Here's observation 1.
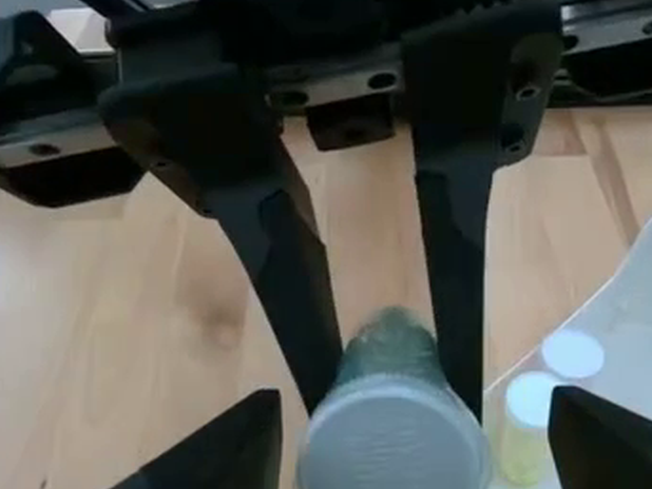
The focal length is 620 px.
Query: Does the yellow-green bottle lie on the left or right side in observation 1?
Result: right
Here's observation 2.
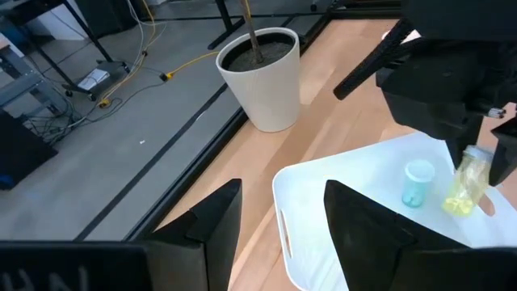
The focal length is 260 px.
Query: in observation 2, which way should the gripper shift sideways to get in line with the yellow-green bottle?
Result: right
